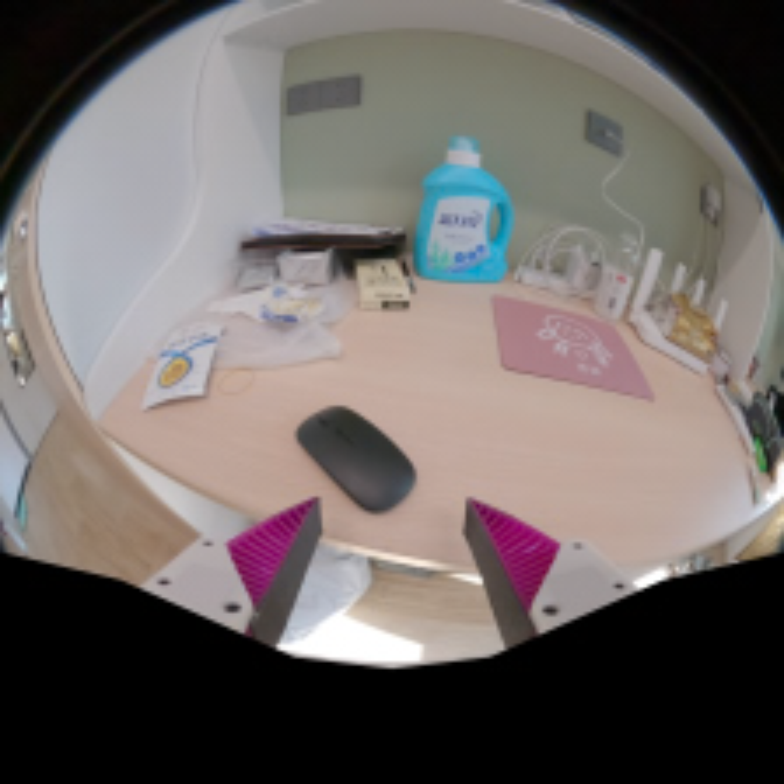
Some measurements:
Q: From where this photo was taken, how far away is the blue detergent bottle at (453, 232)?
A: Close to 46.2 centimetres.
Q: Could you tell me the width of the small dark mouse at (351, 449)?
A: Best guess: 5.0 centimetres.
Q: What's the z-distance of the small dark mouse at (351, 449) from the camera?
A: About 23.4 centimetres.
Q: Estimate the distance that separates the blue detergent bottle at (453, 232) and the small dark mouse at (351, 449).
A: Around 41.0 centimetres.
